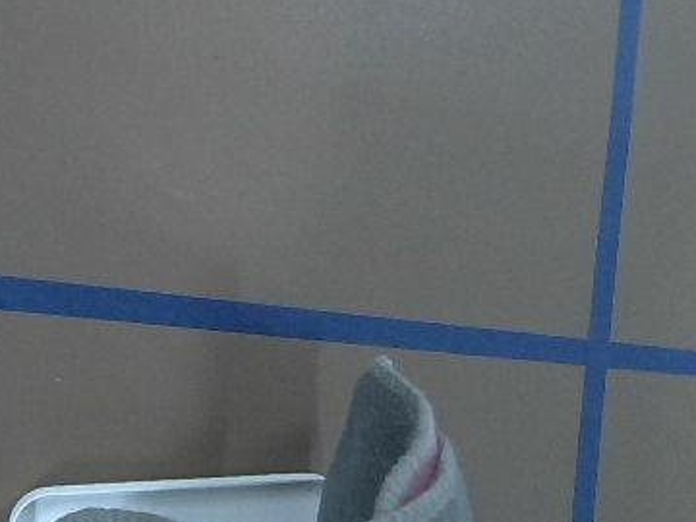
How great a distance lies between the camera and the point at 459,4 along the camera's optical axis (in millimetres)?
324

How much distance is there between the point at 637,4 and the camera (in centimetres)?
36.1

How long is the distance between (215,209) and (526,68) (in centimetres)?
13.2

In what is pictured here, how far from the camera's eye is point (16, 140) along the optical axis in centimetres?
25.6

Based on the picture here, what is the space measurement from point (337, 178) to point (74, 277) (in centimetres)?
9.3

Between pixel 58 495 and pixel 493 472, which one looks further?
pixel 493 472

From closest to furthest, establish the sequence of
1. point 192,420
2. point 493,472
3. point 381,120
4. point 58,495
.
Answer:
1. point 58,495
2. point 192,420
3. point 381,120
4. point 493,472

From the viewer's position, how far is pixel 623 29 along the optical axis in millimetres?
358

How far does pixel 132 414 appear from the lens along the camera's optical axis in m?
0.272

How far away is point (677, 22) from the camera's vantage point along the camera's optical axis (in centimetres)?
37.0

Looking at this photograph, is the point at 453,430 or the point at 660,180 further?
the point at 660,180

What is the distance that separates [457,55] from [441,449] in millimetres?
179

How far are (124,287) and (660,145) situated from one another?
0.219 metres

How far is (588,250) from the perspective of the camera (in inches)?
13.79

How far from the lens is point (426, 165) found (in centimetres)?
31.8

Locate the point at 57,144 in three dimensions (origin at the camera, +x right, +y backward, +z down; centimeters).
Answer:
(-8.7, -26.1, -3.5)

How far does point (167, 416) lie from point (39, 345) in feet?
0.149

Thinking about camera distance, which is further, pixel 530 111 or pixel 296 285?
pixel 530 111

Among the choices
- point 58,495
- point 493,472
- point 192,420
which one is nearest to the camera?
point 58,495

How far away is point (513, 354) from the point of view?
1.099 feet

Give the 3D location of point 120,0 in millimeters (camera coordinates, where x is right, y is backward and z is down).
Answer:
(-69, -270, -80)

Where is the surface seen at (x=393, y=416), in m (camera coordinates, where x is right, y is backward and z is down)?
(0.012, -0.246, 0.042)
